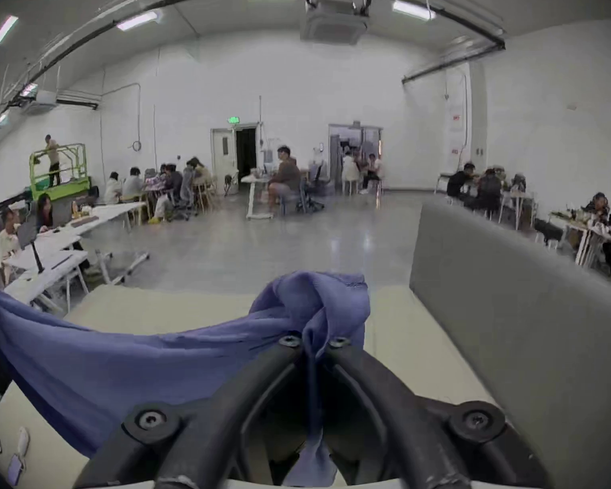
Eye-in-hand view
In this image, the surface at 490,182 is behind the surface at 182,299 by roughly 1.8 m.
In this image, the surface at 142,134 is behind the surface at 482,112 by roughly 0.7 m.
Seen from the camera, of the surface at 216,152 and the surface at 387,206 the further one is the surface at 216,152.
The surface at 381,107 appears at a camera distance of 5.8 m.
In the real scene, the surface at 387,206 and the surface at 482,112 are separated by 4.6 m, point to point.
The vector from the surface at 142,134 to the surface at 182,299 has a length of 7.2 m.
